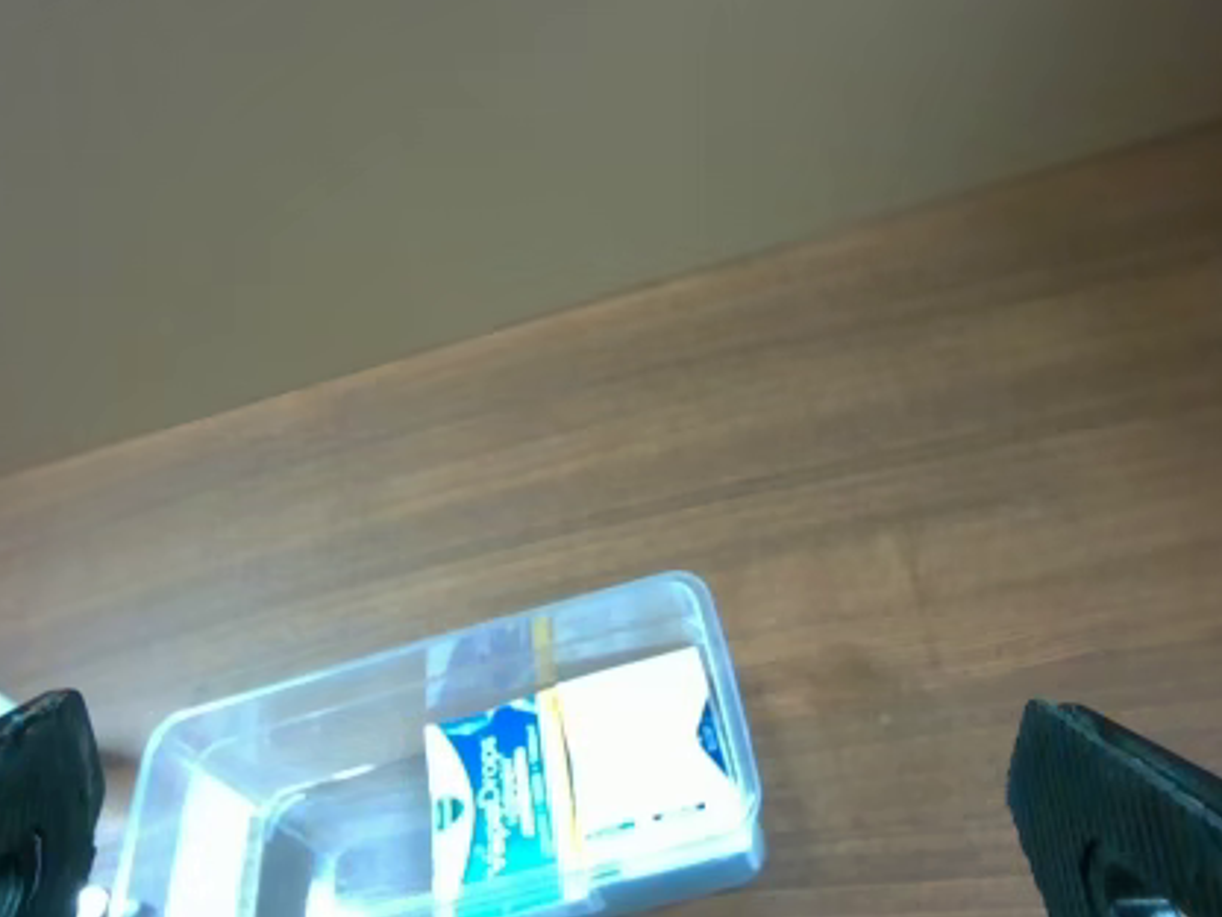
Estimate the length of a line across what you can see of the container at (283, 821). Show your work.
Actual size: about 31.6 cm
Opposite edges: (122, 869), (745, 719)
Size in the image = sqrt((745 - 122)^2 + (869 - 719)^2) = 641 px
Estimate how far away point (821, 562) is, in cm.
56.8
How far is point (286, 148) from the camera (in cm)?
68.4
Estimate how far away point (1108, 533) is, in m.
0.522
